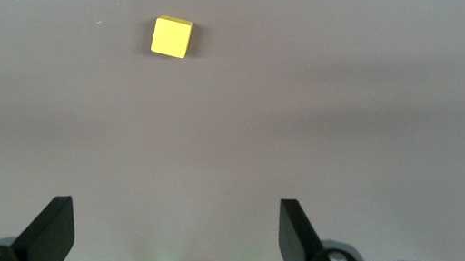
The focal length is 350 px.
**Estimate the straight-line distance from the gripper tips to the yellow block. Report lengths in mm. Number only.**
367

